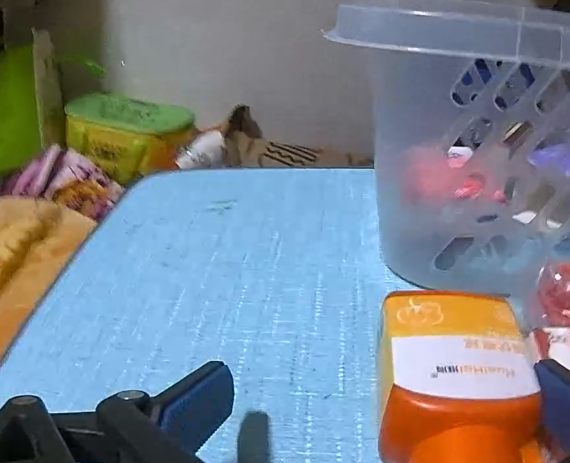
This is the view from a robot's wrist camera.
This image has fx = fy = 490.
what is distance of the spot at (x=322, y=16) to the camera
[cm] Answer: About 88.8 cm
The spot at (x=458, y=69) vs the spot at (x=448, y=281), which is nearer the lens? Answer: The spot at (x=458, y=69)
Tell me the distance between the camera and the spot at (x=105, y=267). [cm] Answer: About 25.8 cm
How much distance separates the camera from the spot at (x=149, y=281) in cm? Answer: About 24.3 cm
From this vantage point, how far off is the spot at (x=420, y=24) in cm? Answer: About 14.7 cm
